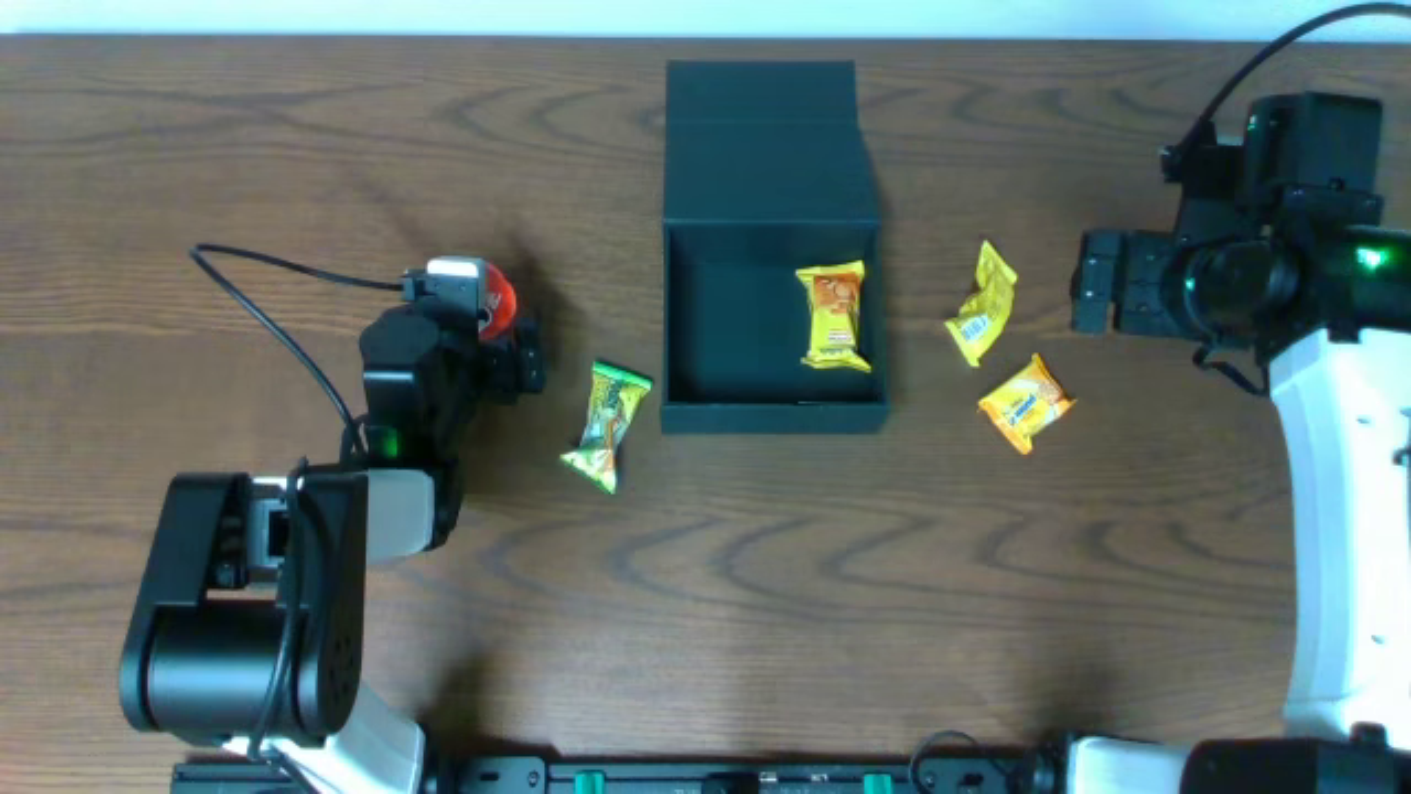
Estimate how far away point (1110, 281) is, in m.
0.66
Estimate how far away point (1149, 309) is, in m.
0.64
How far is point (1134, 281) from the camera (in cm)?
63.6
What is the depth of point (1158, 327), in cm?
63.9
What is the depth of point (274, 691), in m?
0.46
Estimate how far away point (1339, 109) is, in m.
0.50
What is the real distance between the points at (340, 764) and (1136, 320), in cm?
54.6
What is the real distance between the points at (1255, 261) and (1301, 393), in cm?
6.9
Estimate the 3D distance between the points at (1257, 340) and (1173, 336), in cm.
14.4
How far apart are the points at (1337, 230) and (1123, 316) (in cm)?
17.5
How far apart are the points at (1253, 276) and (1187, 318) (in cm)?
13.1
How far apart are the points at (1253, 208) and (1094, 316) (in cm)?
13.7
